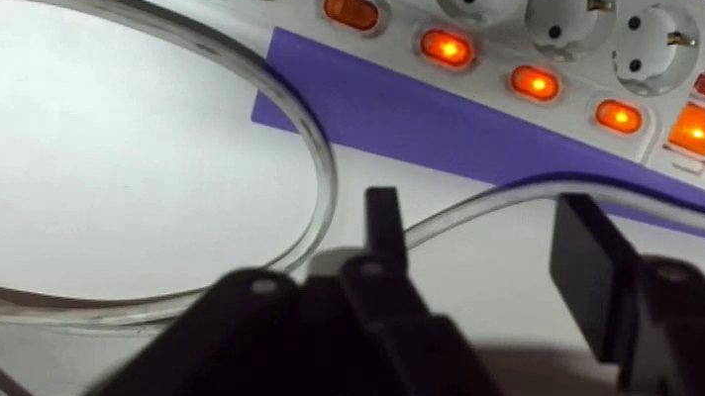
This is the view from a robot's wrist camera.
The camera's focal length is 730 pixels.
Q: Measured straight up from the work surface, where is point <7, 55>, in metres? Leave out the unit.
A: 0.000
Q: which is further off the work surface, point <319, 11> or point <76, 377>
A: point <319, 11>
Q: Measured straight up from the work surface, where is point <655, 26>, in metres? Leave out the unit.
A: 0.025
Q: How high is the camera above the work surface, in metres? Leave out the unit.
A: 0.325
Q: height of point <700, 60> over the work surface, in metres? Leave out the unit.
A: 0.041
